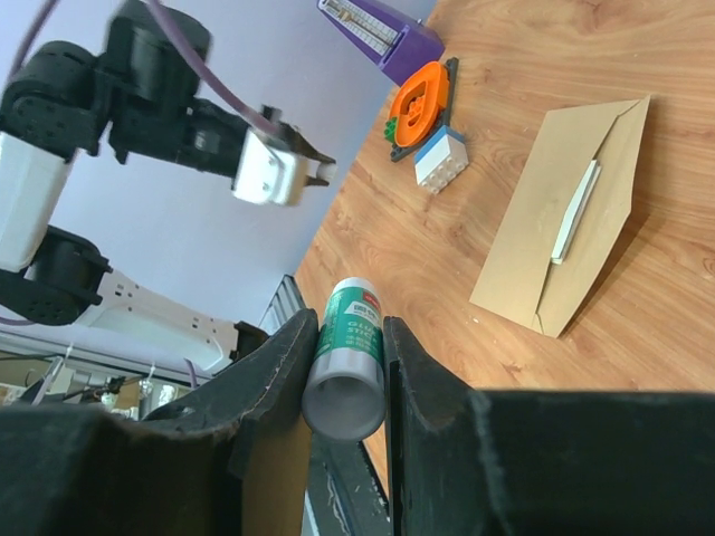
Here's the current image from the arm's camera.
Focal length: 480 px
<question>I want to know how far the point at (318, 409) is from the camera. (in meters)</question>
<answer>About 0.112 meters</answer>
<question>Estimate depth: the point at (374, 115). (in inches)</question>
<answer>About 36.2 inches</answer>
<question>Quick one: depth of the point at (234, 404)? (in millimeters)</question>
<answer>About 79 millimeters</answer>
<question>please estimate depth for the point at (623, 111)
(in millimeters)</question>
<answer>About 416 millimeters</answer>
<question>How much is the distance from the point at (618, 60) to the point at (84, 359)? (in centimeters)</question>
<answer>About 100.4 centimeters</answer>
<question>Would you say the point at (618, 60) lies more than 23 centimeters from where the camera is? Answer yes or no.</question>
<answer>Yes</answer>
